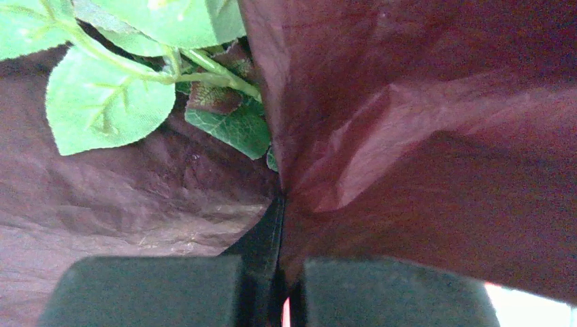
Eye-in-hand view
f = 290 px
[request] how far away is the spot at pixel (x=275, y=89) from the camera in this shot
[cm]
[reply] 13.0 centimeters.
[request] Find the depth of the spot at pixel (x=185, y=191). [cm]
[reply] 13.3 centimeters.
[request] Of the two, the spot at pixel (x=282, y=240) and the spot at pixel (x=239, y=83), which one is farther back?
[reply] The spot at pixel (x=239, y=83).
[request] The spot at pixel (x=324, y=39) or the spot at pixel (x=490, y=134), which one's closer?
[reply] The spot at pixel (x=324, y=39).
